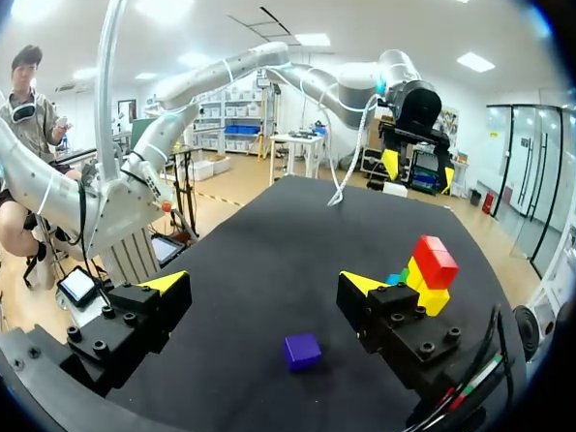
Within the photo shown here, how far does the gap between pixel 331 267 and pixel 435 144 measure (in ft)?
0.91

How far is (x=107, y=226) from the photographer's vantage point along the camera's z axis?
357mm

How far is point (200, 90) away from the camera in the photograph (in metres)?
0.55

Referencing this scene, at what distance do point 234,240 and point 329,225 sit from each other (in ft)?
0.69

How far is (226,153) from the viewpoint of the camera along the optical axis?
4730 mm

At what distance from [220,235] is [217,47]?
182.15 inches

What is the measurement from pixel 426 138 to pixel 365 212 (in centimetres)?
28.6

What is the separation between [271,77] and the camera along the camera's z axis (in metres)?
0.62

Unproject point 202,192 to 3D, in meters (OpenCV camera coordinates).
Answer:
(-1.112, -0.304, 2.508)

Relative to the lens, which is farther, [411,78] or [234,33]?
[234,33]

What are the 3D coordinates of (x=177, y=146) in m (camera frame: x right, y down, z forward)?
(-0.791, -0.494, 1.261)

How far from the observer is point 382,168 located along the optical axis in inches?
136.09

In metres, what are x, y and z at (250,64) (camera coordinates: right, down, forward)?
(-0.118, -0.512, 0.545)

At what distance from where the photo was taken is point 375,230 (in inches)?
17.74

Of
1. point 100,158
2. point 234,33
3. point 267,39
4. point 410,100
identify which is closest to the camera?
point 410,100

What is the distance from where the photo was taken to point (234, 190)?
2.64m

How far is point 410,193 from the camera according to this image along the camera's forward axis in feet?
10.56

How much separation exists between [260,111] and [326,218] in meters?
4.35

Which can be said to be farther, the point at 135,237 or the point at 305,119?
the point at 305,119

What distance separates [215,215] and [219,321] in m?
1.92

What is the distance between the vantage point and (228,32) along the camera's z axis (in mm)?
2453

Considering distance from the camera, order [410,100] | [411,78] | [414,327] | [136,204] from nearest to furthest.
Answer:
[414,327] < [410,100] < [411,78] < [136,204]

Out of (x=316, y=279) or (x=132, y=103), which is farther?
(x=132, y=103)
